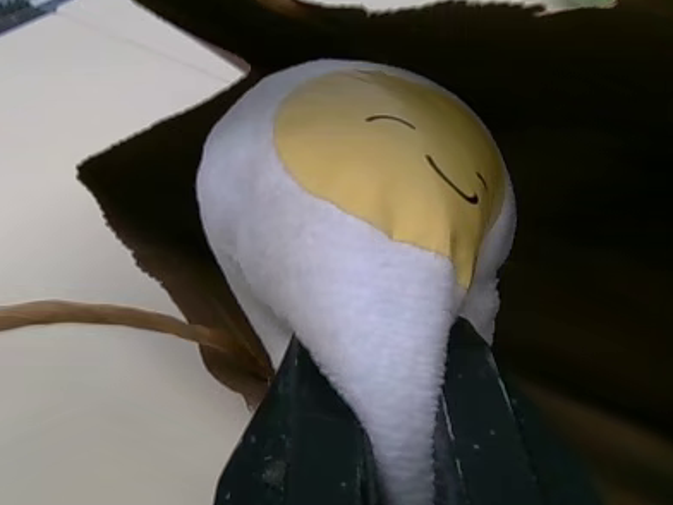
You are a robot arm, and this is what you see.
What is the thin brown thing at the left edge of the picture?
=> It looks like a twisted paper bag handle.
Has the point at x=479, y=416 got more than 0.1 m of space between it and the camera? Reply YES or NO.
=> NO.
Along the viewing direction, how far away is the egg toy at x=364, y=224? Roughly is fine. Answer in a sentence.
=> Relative to the camera, the egg toy at x=364, y=224 sits at a depth of 0.07 m.
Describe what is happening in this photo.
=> A dark gripper is pinching a soft white toy with a yellow smiling face, which looks like a fried egg. Behind it is what looks like an open brown paper bag with jagged edges and a twisted handle. A pale surface shows on the left.
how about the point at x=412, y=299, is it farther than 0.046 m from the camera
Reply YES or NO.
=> YES.
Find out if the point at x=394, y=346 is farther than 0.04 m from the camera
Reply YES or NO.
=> YES.
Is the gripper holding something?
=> Yes, it is.
